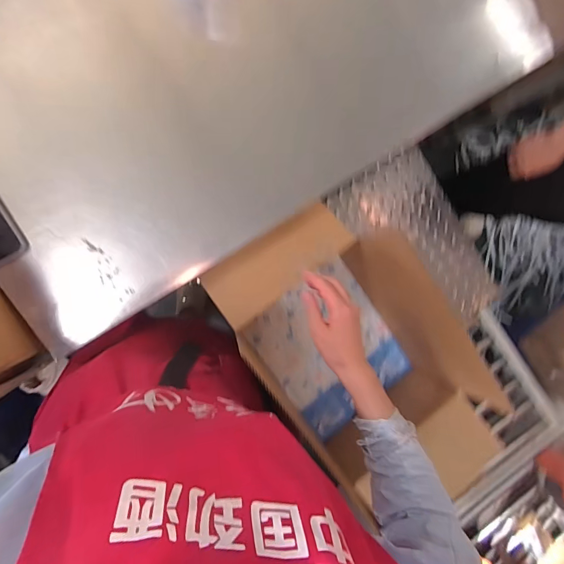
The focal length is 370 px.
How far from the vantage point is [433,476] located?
437mm

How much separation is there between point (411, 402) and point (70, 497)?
67.8cm

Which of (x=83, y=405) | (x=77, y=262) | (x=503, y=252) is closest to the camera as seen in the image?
(x=83, y=405)

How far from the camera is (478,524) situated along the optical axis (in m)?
1.095

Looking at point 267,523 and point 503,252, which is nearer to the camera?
point 267,523

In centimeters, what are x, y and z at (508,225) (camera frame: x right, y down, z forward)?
(96.4, -24.0, 157.0)

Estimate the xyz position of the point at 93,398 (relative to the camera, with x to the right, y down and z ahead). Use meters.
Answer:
(-0.228, 0.141, 0.445)

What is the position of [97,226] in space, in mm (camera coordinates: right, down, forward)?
(-286, -87, 571)

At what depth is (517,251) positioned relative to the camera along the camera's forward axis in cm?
159.4

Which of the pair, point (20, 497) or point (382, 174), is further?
point (382, 174)

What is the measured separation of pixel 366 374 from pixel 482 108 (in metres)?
0.937

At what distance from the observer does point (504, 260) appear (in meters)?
1.594

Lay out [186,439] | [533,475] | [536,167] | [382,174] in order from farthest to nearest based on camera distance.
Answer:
1. [533,475]
2. [382,174]
3. [536,167]
4. [186,439]

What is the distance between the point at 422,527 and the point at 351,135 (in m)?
2.702

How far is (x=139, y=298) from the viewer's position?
574 millimetres

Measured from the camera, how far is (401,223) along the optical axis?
38.40 inches

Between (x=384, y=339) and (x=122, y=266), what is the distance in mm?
558

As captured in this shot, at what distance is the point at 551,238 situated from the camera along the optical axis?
1.623m

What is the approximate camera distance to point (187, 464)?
0.271 m

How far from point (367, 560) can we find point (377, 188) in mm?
844

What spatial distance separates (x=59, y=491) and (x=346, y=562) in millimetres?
194

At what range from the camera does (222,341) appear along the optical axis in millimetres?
681

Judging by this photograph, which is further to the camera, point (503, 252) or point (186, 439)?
point (503, 252)
